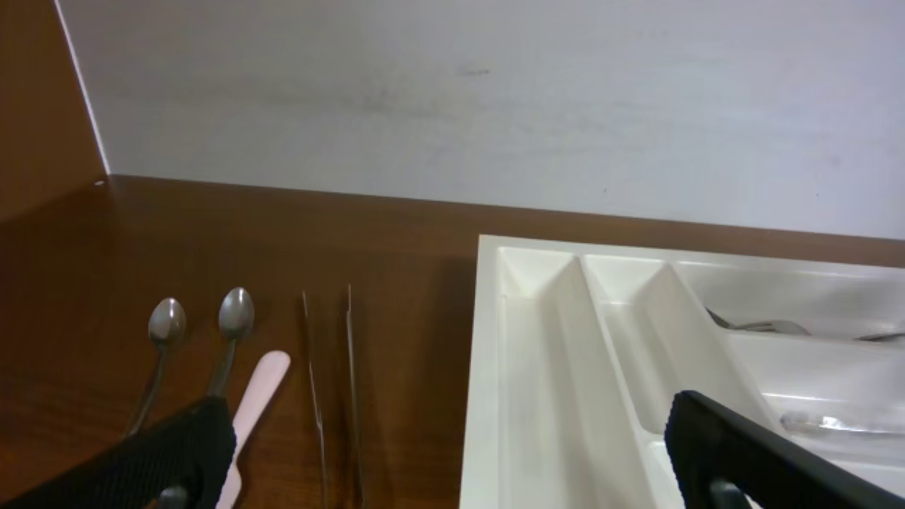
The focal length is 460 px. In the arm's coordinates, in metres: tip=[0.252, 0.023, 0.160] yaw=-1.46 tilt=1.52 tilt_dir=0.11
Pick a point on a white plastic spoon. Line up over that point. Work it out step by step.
White plastic spoon: at (272, 368)
Going straight down, the gripper lands: below the image
Error right in the image ≈ -0.123 m
Error up in the image ≈ 0.184 m
Image right, in the arm's axes = (cos(yaw), sin(yaw)) = (cos(-1.46), sin(-1.46)) = (0.111, -0.994)
Image up, in the arm's axes = (-sin(yaw), cos(yaw)) = (0.994, 0.111)
Move = error right × image right + error up × image up = -0.123 × (0.111, -0.994) + 0.184 × (0.994, 0.111) = (0.169, 0.143) m
Target = tip + move = (0.252, 0.023) + (0.169, 0.143) = (0.421, 0.166) m
Length of the move = √(0.169² + 0.143²) = 0.221 m
Lined up to begin with (within 0.02 m)? 0.221 ≥ 0.02, so no
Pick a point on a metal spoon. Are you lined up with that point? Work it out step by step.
Metal spoon: at (236, 308)
Going straight down, the gripper lands: below the image
Error right in the image ≈ -0.169 m
Error up in the image ≈ 0.236 m
Image right, in the arm's axes = (cos(yaw), sin(yaw)) = (cos(-1.46), sin(-1.46)) = (0.111, -0.994)
Image up, in the arm's axes = (-sin(yaw), cos(yaw)) = (0.994, 0.111)
Move = error right × image right + error up × image up = -0.169 × (0.111, -0.994) + 0.236 × (0.994, 0.111) = (0.216, 0.194) m
Target = tip + move = (0.252, 0.023) + (0.216, 0.194) = (0.468, 0.217) m
Length of the move = √(0.216² + 0.194²) = 0.290 m
Lined up (within 0.02 m)? 0.290 ≥ 0.02, so no
